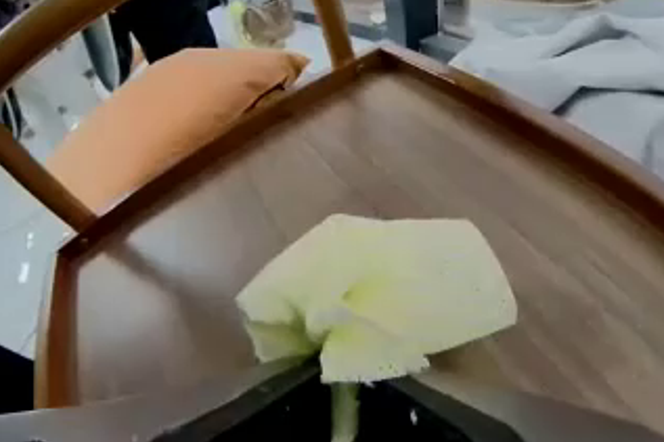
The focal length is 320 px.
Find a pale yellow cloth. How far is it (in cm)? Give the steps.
Pixel: (380, 294)
Endpoints: (252, 338), (490, 251)
Size in the image = sqrt((490 - 252)^2 + (338 - 251)^2) = 253 px
True size ≈ 8.8 cm
Distance = focal length * true size / size in the image = 320 * 8.8 / 253 = 11.1 cm
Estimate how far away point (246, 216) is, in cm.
16.9
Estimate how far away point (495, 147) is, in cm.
15.5
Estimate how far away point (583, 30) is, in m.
0.386
